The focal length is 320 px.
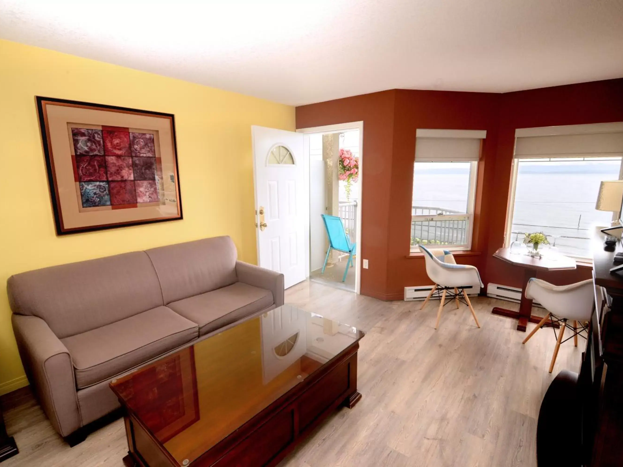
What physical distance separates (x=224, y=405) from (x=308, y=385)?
0.43m

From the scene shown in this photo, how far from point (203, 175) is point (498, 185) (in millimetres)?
3136

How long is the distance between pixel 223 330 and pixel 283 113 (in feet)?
8.80

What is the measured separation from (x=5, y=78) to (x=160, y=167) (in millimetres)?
1044

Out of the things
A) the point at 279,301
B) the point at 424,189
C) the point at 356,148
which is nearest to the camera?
the point at 279,301

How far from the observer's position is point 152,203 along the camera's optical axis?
2787mm

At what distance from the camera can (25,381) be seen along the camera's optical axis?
2261 millimetres

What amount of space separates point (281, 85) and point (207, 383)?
8.51 ft

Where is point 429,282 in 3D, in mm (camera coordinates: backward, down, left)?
(-3601, 560, -1372)

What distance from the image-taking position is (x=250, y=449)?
141 centimetres

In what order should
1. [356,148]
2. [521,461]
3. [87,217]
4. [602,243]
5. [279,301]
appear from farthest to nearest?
[356,148] → [279,301] → [87,217] → [602,243] → [521,461]

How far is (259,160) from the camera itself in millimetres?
3365

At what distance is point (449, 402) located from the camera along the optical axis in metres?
2.02

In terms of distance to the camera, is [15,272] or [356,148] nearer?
[15,272]

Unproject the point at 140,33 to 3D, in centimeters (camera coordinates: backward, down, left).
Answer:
(-191, -119, 101)

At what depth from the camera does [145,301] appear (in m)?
2.52

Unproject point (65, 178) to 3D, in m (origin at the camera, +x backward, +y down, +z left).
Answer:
(-2.31, -0.39, 1.75)

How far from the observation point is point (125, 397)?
1500mm

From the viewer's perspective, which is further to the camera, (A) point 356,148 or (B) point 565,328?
(A) point 356,148

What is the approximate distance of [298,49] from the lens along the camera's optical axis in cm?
213

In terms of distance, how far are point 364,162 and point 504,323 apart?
2.17 metres

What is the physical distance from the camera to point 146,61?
94.3 inches

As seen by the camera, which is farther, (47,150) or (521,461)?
(47,150)
